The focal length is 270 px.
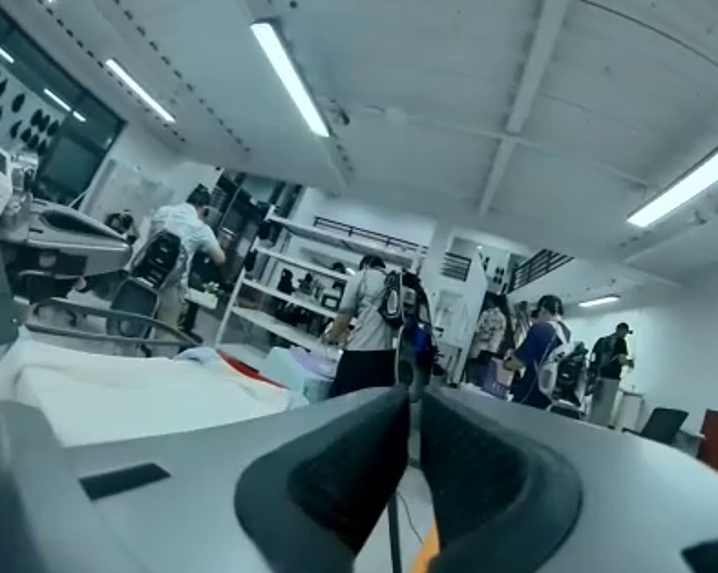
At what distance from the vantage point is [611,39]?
71.6 centimetres

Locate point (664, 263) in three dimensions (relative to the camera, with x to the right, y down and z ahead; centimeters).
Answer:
(386.7, -18.1, 220.0)

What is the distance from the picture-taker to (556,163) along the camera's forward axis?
1.841m

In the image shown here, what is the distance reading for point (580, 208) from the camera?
2252mm

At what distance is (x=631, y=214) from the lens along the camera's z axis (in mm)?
1446

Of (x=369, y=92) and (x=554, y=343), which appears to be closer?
(x=554, y=343)

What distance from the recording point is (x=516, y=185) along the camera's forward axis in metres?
2.411

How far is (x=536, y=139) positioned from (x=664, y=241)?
1.819 meters

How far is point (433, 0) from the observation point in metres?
1.047

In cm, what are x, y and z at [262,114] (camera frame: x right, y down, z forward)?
(-123.1, -199.7, 291.0)

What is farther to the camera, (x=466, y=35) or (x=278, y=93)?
(x=278, y=93)

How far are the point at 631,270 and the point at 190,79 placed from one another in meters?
6.200

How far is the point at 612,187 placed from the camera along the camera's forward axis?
5.645ft

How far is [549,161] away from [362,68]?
1779 mm

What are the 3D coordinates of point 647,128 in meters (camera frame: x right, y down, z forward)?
(1.930, -1.062, 1.038)

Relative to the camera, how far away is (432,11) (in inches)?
44.09

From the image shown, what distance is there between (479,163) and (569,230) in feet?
5.274

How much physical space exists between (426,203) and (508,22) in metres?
2.445

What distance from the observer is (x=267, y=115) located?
2.912 metres

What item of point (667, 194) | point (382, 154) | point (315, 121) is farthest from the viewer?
point (382, 154)

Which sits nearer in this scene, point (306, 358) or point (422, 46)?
point (422, 46)

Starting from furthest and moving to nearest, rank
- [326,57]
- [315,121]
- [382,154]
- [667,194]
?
[382,154] > [315,121] > [326,57] > [667,194]

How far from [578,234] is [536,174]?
133.5cm
